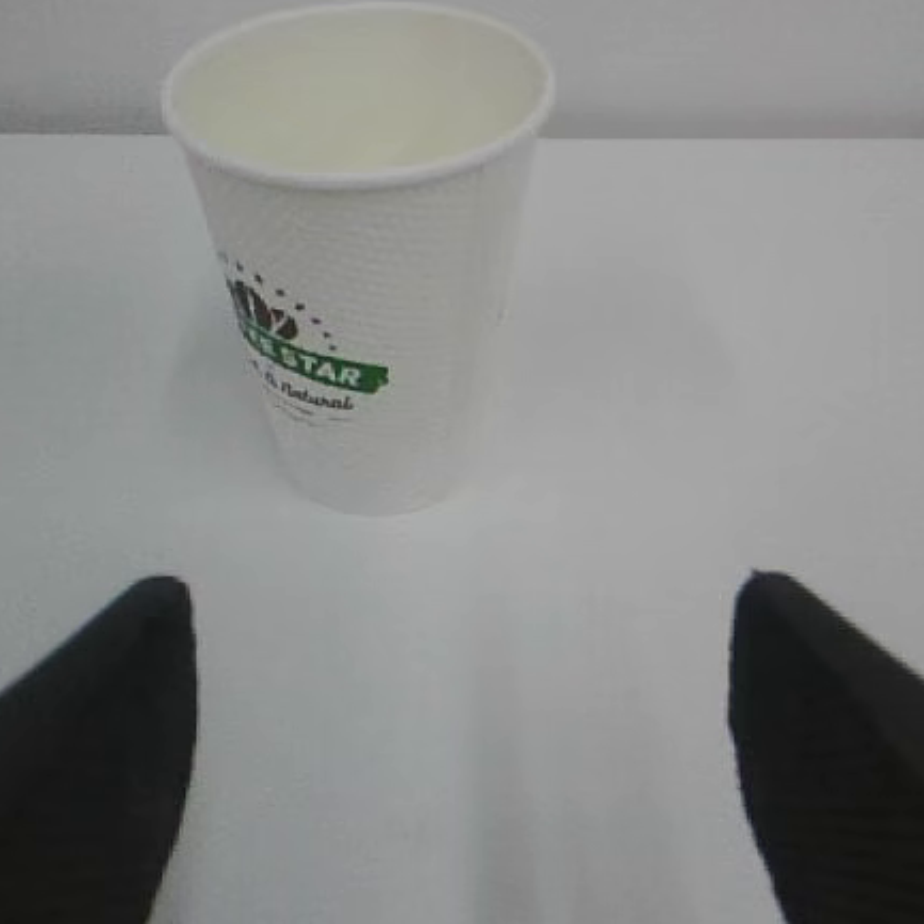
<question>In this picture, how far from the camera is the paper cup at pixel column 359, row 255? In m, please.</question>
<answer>0.220 metres</answer>
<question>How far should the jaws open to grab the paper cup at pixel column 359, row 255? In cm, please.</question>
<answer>7.1 centimetres</answer>
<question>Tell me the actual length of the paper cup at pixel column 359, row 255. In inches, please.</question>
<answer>4.5 inches</answer>
